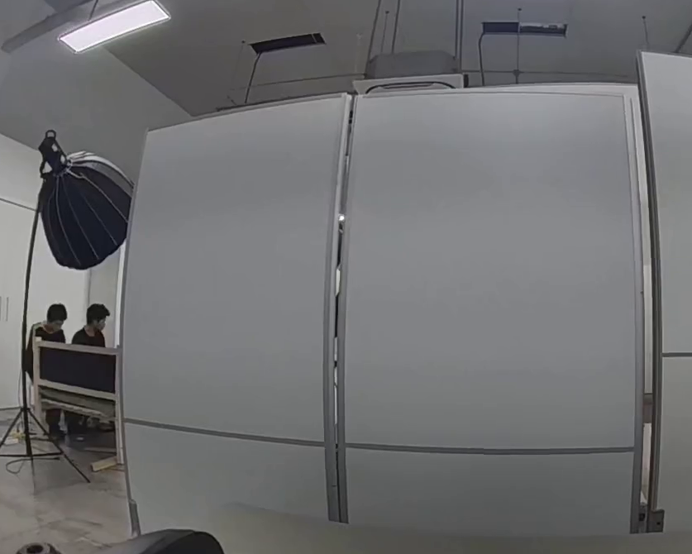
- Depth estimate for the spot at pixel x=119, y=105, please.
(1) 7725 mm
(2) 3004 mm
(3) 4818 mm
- 1
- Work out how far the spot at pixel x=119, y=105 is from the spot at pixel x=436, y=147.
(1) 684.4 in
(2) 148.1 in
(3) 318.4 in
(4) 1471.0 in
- 3
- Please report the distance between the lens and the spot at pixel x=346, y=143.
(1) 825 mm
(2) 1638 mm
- 2
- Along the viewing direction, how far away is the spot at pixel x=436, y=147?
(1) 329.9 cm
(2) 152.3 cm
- 2
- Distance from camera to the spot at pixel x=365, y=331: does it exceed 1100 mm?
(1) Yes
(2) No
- 1
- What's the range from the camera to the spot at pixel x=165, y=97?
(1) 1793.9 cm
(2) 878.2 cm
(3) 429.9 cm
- 2
